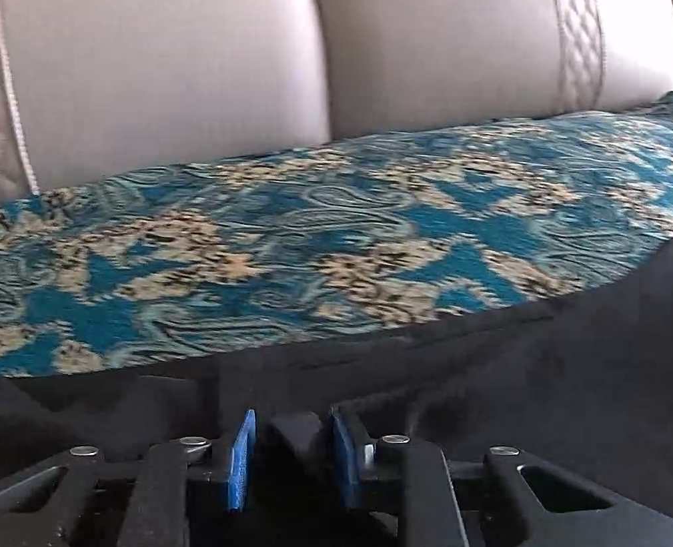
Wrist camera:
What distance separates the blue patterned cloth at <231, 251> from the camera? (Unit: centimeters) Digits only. 29.5
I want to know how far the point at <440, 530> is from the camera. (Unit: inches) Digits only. 2.6
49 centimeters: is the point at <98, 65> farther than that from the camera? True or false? false
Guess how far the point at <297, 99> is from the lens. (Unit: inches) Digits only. 18.4
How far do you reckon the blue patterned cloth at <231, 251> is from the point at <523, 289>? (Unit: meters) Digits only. 0.171
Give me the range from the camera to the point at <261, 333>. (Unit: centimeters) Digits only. 24.0
